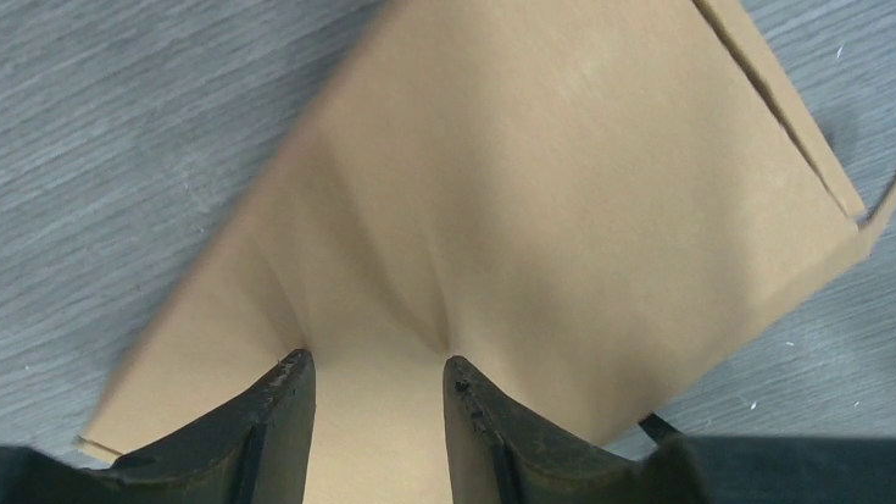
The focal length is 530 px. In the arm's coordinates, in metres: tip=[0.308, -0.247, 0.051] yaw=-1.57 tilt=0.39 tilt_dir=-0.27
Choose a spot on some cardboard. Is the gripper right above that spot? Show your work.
Cardboard: at (551, 200)
Going straight down, the gripper lands at: (370, 325)
Gap right in the image: about 0.052 m
Gap up in the image: about 0.040 m
Image right, in the arm's axes = (cos(yaw), sin(yaw)) = (cos(-1.57), sin(-1.57)) = (0.001, -1.000)
Image up, in the arm's axes = (-sin(yaw), cos(yaw)) = (1.000, 0.001)
Move = gap right * image right + gap up * image up = 0.052 * (0.001, -1.000) + 0.040 * (1.000, 0.001) = (0.040, -0.052) m
New position = tip + move = (0.308, -0.247) + (0.040, -0.052) = (0.348, -0.299) m
Distance to move = sqrt(0.040^2 + (-0.052)^2) = 0.066 m
Lined up (within 0.02 m)? 0.066 >= 0.02, so no
